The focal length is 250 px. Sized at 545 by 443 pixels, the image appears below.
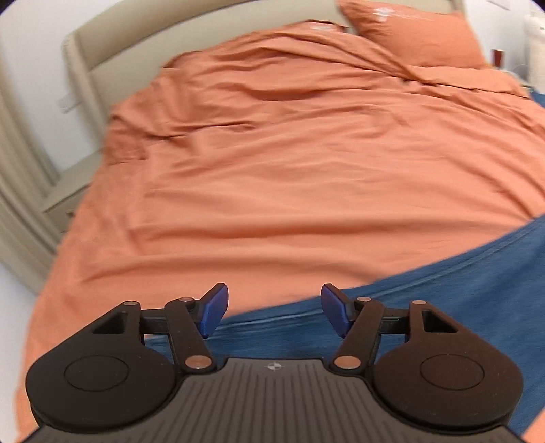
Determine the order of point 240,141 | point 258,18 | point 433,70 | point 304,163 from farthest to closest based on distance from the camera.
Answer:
point 258,18
point 433,70
point 240,141
point 304,163

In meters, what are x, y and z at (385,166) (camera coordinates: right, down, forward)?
(0.187, -0.099, 0.376)

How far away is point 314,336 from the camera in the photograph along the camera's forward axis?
210mm

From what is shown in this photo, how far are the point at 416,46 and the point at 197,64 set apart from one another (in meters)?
0.789

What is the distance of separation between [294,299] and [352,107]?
0.476m

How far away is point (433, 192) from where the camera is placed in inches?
12.47

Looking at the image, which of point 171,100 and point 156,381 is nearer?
point 156,381

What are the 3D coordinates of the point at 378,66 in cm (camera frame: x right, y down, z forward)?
(32.5, -48.5, 59.8)

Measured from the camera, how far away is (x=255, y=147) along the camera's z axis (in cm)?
47.6

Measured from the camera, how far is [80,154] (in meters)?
1.064

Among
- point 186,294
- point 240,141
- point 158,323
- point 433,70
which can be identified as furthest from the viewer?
point 433,70

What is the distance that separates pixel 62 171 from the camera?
1092 millimetres

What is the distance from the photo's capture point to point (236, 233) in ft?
1.113

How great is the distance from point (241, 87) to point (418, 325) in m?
0.685

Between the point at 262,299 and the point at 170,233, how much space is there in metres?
0.184

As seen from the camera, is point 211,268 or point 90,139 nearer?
point 211,268

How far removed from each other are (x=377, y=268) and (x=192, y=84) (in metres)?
0.674

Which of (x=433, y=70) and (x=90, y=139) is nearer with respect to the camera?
(x=433, y=70)

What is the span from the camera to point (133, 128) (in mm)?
671

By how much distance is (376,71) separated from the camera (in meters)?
0.597

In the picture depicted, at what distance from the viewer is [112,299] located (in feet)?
1.007

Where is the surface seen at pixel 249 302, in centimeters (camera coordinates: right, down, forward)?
(-2.5, 8.5, 27.3)

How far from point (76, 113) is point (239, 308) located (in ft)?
4.456
